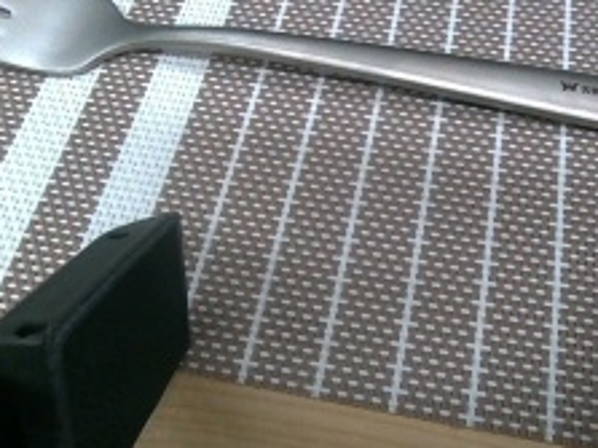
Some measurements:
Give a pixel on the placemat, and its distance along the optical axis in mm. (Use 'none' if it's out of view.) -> (441, 264), 104 millimetres
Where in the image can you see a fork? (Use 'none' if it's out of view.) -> (387, 63)
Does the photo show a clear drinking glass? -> No.
